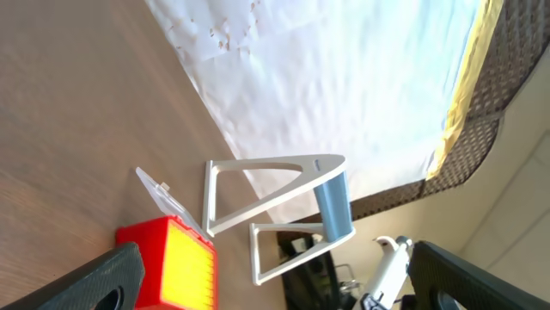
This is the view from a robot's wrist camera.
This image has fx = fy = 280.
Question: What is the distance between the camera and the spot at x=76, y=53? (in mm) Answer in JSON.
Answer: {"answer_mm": 302}

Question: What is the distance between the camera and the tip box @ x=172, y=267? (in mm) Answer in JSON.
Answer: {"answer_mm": 268}

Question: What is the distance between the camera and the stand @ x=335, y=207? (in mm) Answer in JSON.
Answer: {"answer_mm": 592}

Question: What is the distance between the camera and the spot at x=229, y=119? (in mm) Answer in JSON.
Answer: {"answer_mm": 747}

